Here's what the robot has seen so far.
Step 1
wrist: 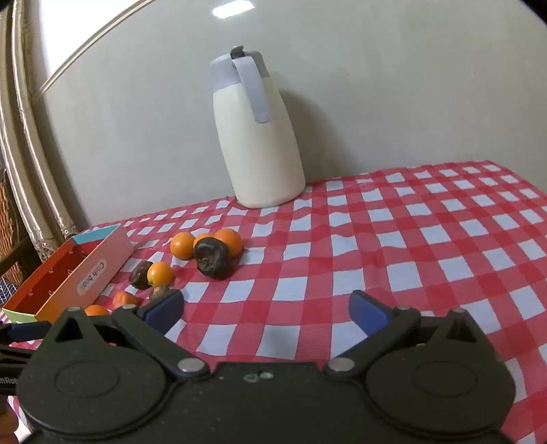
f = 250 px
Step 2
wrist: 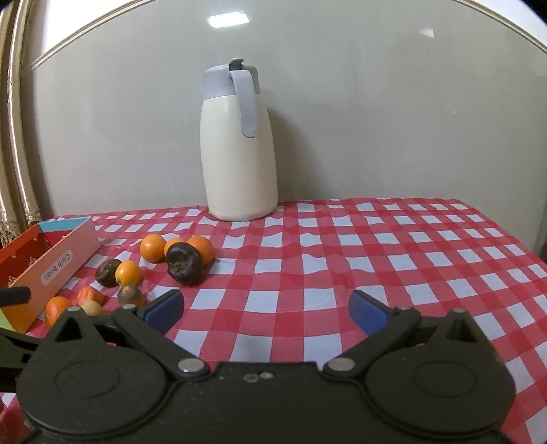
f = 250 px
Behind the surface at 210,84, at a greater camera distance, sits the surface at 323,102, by 0.099 metres.
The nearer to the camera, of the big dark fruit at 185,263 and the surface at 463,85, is the big dark fruit at 185,263.
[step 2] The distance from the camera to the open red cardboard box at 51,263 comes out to 0.247 metres.
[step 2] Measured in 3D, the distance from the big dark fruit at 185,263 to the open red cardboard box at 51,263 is 0.198 metres.
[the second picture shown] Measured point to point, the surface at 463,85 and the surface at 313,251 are 0.532 metres apart.
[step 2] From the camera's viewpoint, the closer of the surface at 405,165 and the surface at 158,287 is the surface at 158,287.
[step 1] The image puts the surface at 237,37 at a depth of 0.395 metres.
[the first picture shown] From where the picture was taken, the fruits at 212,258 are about 0.276 metres away.
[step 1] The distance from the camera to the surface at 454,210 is 0.263 metres.
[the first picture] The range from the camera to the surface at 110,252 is 0.350 metres.
